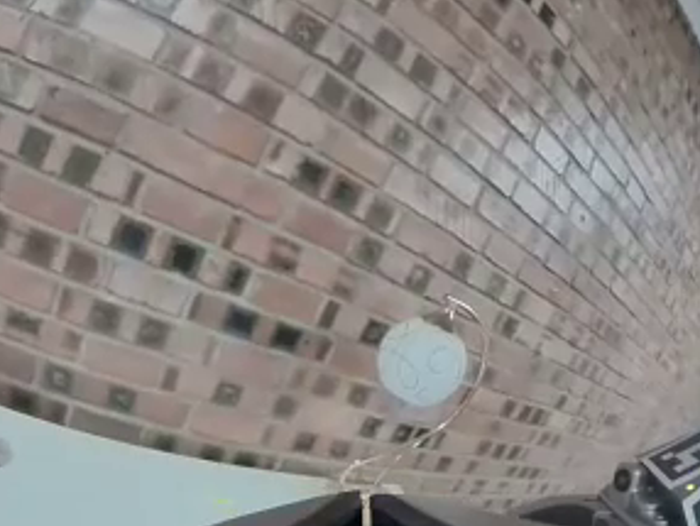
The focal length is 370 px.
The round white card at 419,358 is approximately 14 centimeters in width.
